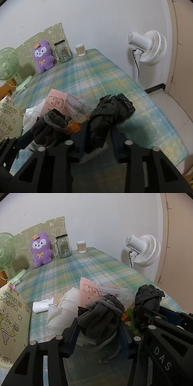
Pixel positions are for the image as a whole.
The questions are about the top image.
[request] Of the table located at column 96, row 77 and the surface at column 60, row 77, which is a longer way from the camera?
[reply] surface at column 60, row 77
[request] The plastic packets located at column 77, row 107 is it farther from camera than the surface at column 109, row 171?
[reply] Yes
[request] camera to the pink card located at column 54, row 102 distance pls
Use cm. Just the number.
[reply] 16.7
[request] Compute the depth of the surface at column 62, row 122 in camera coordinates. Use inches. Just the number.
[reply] 4.6
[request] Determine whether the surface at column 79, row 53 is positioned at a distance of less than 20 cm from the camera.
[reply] No
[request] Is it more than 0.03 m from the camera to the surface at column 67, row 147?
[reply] Yes
